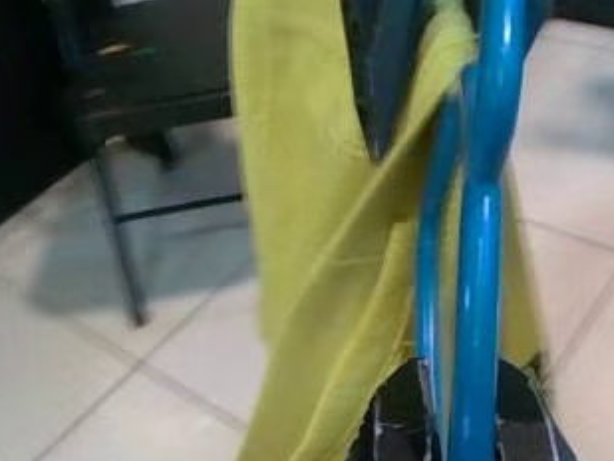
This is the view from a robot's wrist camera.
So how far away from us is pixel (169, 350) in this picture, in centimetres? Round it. Approximately 110 cm.
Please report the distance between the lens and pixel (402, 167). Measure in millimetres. Approximately 143 mm.
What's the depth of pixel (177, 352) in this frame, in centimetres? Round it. Approximately 110 cm.
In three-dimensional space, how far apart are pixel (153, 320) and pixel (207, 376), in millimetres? Approximately 136 mm.
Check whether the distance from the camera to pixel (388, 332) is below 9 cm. No.
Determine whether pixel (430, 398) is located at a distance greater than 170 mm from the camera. No.
